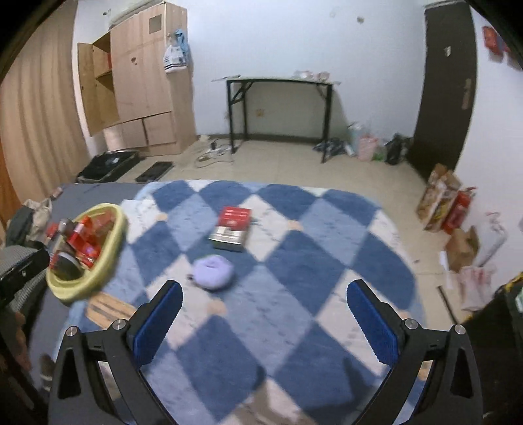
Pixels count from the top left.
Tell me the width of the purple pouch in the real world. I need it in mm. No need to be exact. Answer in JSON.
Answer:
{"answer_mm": 66}
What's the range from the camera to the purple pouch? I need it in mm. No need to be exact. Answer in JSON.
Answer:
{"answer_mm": 295}
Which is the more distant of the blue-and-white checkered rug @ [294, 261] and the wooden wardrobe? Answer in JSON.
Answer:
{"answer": "wooden wardrobe"}
